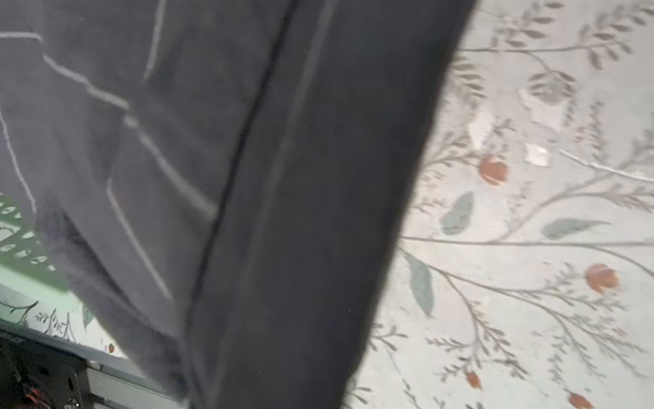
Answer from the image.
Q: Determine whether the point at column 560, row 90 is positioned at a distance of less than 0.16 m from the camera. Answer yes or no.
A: no
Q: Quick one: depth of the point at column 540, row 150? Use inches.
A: roughly 9.0 in
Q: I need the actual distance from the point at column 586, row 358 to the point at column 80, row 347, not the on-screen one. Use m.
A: roughly 0.364 m
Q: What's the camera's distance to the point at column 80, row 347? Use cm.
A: roughly 42.8 cm
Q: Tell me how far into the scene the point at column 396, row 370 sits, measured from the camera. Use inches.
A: roughly 11.8 in
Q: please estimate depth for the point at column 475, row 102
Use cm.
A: roughly 23.1 cm
